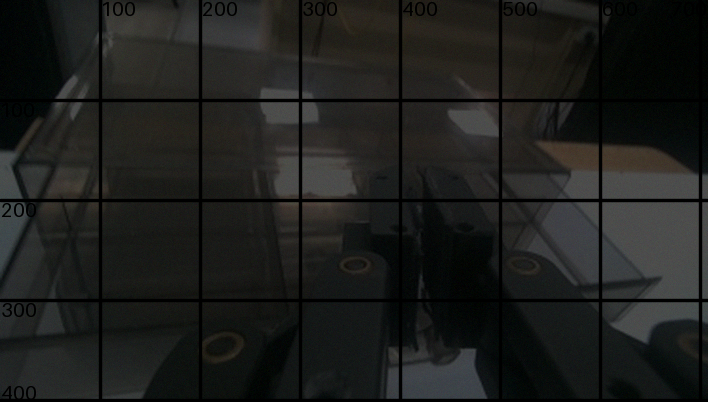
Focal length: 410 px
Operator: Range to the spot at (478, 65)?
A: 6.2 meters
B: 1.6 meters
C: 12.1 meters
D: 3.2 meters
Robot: B: 1.6 meters
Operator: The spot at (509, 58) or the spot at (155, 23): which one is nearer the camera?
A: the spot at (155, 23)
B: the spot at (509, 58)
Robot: B: the spot at (509, 58)
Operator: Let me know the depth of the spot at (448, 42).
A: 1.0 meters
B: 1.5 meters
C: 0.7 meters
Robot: B: 1.5 meters
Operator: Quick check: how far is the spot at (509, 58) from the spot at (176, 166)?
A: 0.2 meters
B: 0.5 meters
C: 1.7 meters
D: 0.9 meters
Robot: C: 1.7 meters
